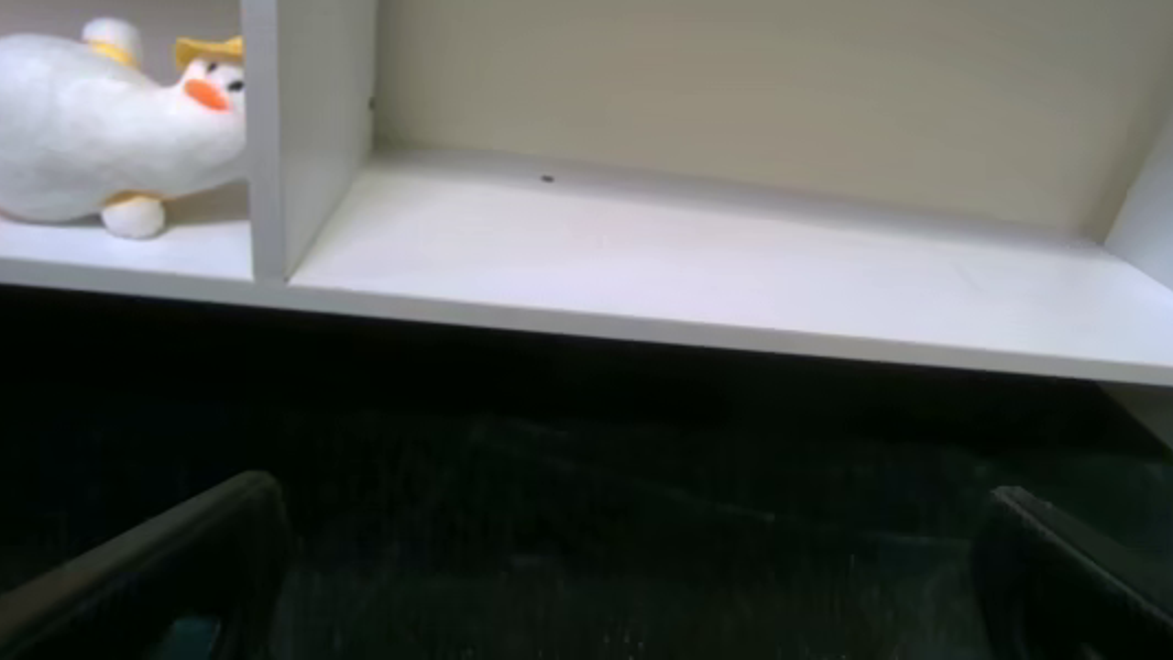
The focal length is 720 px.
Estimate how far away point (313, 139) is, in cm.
32.8
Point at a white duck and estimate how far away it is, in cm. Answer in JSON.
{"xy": [84, 141], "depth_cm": 29.2}
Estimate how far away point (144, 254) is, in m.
0.307
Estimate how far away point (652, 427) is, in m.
0.408
